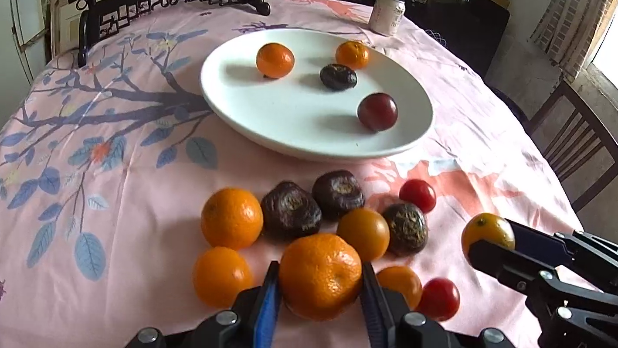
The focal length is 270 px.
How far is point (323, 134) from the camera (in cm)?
24.2
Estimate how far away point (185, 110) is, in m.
0.236
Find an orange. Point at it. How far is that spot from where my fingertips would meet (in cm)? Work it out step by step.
Where the fingertips would meet: at (318, 269), depth ~ 13.1 cm
Orange: at (320, 272), depth ~ 10.4 cm
Forward = object depth - fingertip depth = 10.4 - 13.1 = -2.7 cm
Right of the fingertips ~ 0.1 cm
Down from the fingertips ~ -0.6 cm
Distance = sqrt(forward**2 + right**2 + down**2) = sqrt((-2.7)**2 + 0.1**2 + (-0.6)**2) = 2.8 cm
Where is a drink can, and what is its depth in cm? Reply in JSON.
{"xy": [388, 10], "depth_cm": 43.0}
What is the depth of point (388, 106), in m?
0.235
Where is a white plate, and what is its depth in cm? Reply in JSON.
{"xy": [291, 114], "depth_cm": 25.1}
